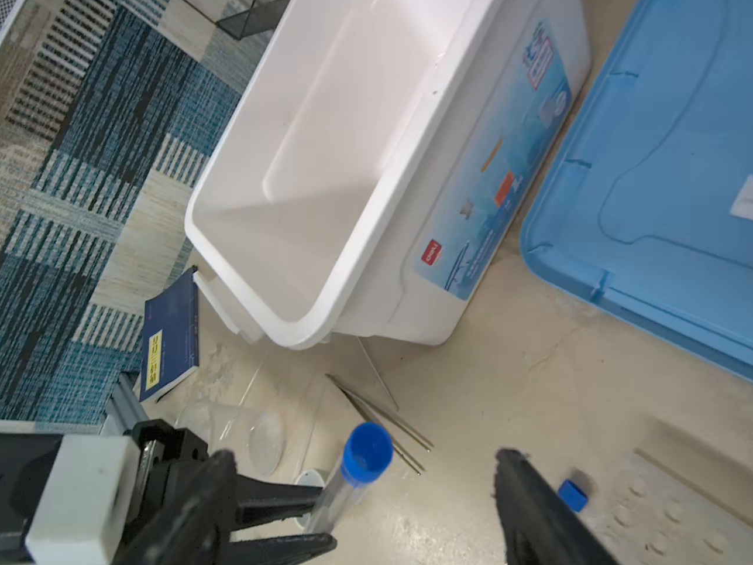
If a depth image from this camera shows near things brighter, would the blue lid seen at (366,457) appear brighter than the metal tweezers seen at (358,401)? yes
With two side-by-side cameras at this spot, which would have the smaller pixel offset between views: the blue lid seen at (366,457) or the metal tweezers seen at (358,401)? the metal tweezers
